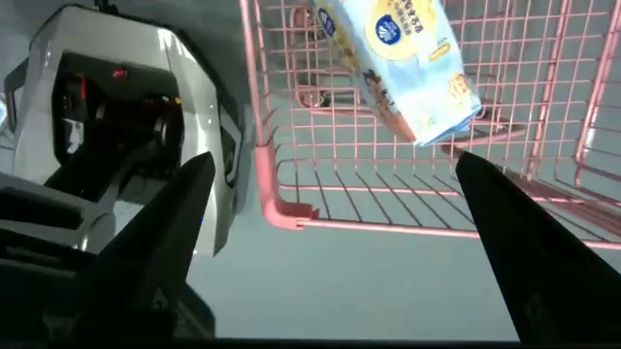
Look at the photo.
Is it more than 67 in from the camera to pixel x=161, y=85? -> No.
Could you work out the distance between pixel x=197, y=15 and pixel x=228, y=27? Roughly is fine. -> 4 in.
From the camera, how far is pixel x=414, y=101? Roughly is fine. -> 11 in.
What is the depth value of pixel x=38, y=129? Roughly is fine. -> 32 in.
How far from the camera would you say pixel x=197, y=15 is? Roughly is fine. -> 34 in.
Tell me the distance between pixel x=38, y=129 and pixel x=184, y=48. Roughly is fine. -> 18 in.
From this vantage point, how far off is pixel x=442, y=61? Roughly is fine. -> 10 in.
